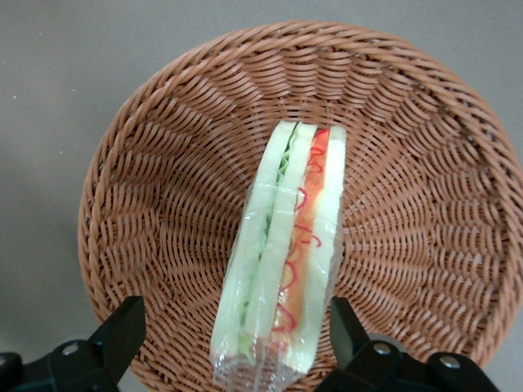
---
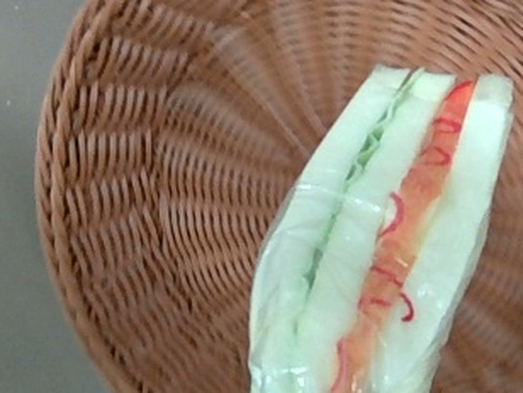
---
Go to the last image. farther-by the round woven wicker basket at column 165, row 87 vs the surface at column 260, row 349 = 0.183 m
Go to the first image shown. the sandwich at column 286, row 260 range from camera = 0.155 m
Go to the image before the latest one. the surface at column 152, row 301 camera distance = 0.248 m
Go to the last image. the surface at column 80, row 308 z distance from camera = 0.333 m
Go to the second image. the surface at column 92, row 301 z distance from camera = 0.337 m
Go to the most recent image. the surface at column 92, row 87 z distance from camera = 0.319 m
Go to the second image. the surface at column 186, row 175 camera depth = 0.349 m
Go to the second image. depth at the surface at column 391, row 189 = 0.181 m
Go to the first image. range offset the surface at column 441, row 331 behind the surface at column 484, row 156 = 0.045 m
